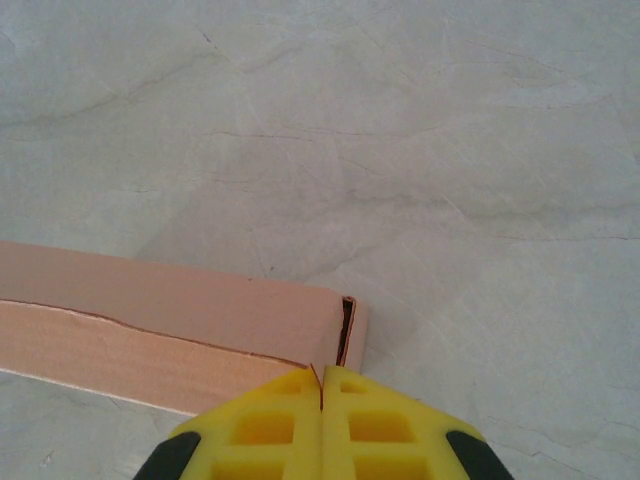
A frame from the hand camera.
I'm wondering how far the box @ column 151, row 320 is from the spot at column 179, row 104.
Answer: 19.8 centimeters
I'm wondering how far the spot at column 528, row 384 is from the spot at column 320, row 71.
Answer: 21.1 centimeters
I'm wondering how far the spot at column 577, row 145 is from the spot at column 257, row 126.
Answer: 18.2 centimeters
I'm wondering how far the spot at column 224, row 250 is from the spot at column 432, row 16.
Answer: 19.2 centimeters
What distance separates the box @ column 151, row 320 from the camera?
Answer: 10.6 centimeters
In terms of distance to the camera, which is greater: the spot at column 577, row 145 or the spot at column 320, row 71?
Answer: The spot at column 320, row 71
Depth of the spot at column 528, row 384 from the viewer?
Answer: 18.9 centimeters
